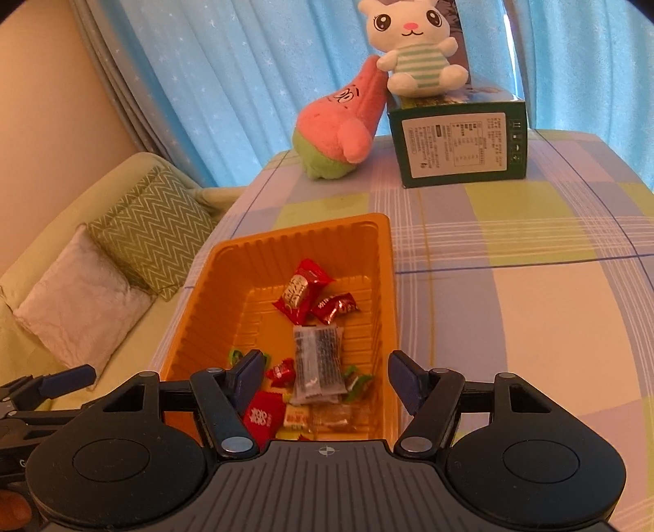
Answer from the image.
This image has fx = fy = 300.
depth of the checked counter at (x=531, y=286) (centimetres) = 27.1
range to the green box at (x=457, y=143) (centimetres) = 37.4
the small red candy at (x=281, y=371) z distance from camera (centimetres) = 27.1
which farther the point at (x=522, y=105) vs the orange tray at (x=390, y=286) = point at (x=522, y=105)
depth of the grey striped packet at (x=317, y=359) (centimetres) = 26.5
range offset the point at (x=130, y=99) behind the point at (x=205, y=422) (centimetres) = 92.6
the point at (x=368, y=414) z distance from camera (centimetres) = 24.1
